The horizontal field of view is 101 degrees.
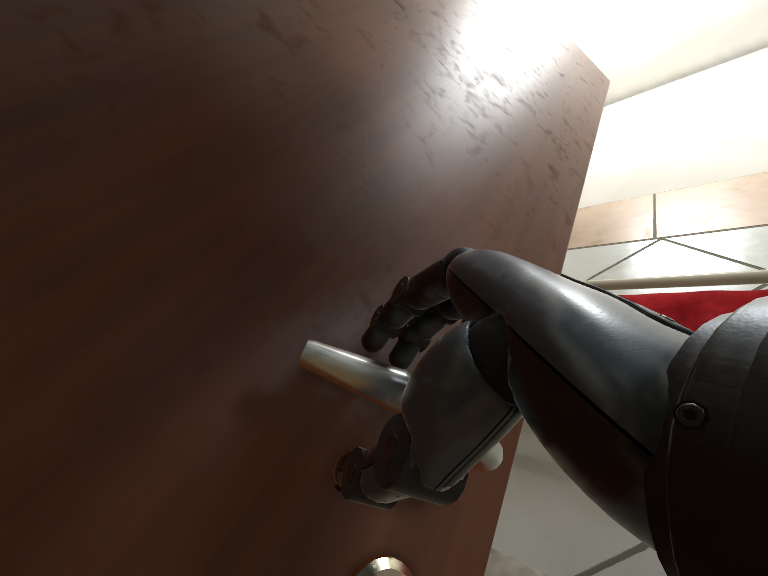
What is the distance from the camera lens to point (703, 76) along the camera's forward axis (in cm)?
117.9

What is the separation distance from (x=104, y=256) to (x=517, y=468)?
1.789 feet

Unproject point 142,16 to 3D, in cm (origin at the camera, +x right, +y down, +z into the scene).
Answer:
(-18.7, -21.0, 24.7)

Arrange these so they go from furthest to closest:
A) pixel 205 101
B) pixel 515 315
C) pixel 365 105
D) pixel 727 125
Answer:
pixel 727 125
pixel 365 105
pixel 205 101
pixel 515 315

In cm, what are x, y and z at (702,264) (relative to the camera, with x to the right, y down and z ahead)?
(58.4, -4.3, 58.7)

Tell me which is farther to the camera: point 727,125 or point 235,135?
point 727,125

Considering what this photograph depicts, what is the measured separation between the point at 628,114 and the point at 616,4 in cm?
40.7

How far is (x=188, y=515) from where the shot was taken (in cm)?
15.1

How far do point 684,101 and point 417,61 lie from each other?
125.5 cm

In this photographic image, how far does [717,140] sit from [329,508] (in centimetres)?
124.4

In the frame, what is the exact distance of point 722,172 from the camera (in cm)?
74.7

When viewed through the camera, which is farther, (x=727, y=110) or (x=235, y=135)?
(x=727, y=110)

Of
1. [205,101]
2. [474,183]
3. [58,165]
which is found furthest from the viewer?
[474,183]

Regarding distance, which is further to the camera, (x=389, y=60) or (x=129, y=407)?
(x=389, y=60)

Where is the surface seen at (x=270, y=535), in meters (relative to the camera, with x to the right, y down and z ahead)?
(-0.058, 0.126, 0.163)

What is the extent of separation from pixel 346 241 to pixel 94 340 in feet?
0.530

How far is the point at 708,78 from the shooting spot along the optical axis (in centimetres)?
114.7

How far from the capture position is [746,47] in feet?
3.716

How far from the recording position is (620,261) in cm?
69.0

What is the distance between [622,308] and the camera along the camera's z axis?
70mm

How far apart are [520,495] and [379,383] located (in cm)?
43.0

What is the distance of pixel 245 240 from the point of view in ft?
0.710

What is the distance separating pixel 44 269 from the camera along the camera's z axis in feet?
0.531
